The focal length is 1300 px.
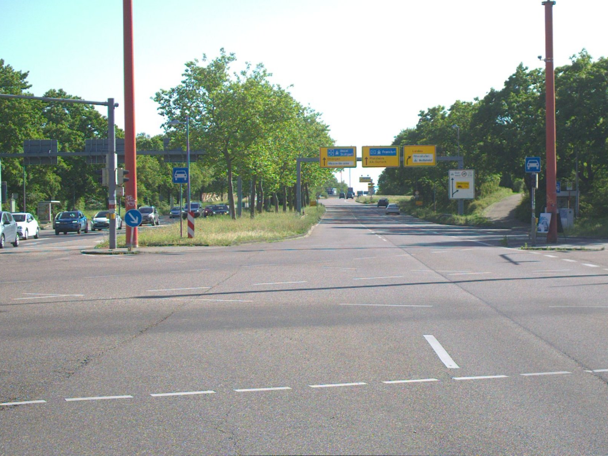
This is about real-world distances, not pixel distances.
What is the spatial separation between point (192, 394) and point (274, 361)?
8.04 ft

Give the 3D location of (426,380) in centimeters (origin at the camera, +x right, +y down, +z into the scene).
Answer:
(110, 137, 1176)

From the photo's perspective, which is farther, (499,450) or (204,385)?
(204,385)

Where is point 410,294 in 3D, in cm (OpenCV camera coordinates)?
(185, 114, 2252)

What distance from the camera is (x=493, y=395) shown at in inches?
432

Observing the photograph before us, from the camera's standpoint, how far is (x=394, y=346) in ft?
47.3

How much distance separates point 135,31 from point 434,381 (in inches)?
1493

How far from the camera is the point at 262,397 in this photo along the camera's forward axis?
10796 millimetres

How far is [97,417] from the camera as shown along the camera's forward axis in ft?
32.6

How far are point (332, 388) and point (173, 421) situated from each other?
206 cm

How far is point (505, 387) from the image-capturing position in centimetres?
1134

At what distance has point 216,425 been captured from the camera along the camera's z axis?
9378 mm

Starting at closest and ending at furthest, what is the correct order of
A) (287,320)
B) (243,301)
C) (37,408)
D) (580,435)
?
(580,435) < (37,408) < (287,320) < (243,301)

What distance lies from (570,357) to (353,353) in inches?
89.0

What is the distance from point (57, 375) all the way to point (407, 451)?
4.62 m

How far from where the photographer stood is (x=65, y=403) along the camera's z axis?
10.5 metres

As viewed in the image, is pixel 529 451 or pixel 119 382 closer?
pixel 529 451

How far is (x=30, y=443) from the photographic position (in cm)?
868

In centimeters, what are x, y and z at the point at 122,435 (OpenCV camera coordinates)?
(-126, 143, 906)

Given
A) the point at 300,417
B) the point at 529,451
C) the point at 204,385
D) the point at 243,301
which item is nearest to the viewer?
the point at 529,451

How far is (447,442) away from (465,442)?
0.39 ft

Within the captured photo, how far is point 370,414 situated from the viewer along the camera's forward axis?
9.83 metres
